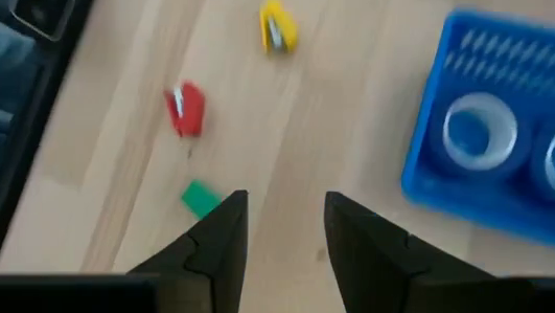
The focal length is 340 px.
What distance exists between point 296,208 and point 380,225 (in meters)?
0.165

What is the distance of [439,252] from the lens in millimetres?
69

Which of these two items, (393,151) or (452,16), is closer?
(452,16)

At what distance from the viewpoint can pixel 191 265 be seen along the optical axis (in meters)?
0.061

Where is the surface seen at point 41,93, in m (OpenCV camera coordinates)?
(-0.189, -0.050, 0.258)

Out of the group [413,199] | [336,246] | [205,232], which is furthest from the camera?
[413,199]

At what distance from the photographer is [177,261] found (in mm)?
62

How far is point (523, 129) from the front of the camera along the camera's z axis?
23.5 centimetres

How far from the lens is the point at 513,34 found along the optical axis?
19.8 centimetres

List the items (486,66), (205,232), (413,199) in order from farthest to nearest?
(486,66) > (413,199) > (205,232)

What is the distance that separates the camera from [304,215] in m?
0.244

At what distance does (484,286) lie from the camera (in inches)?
1.78

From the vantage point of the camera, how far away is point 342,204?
0.095 m

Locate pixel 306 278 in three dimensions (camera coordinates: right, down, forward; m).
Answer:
(0.020, 0.085, 0.240)

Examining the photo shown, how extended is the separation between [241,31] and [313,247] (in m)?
0.171

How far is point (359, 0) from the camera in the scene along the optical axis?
26.0 cm

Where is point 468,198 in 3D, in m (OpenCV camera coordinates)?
(0.129, 0.028, 0.237)

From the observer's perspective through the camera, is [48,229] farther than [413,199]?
Yes

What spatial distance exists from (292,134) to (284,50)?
65 mm

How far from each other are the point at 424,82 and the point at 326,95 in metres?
0.071

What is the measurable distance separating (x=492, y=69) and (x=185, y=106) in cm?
21.0

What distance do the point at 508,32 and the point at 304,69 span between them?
12.6 cm

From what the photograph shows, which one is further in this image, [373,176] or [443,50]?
[373,176]
